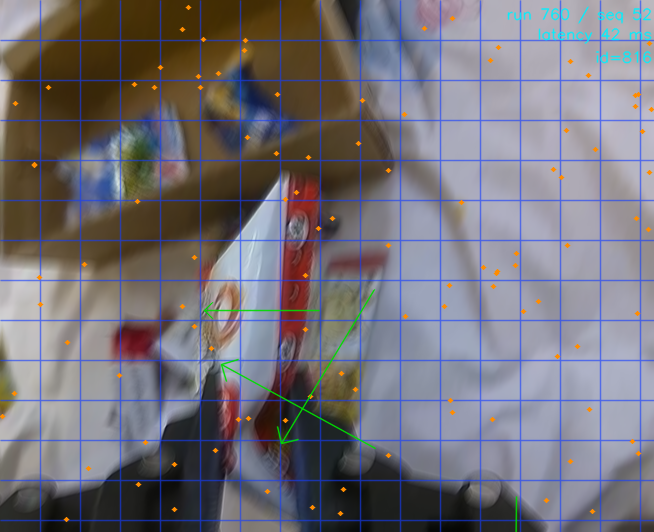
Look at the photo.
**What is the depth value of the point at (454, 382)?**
approximately 0.197m

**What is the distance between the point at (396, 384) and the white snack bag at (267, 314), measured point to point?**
approximately 0.132m

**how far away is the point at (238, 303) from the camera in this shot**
approximately 0.104m

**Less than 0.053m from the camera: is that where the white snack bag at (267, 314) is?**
no

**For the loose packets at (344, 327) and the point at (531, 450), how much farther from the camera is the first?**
approximately 0.058m

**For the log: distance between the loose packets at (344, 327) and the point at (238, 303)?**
approximately 0.132m

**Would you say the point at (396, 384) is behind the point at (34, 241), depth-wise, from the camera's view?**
no

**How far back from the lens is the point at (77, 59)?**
approximately 0.284m

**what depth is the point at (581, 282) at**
approximately 0.183m

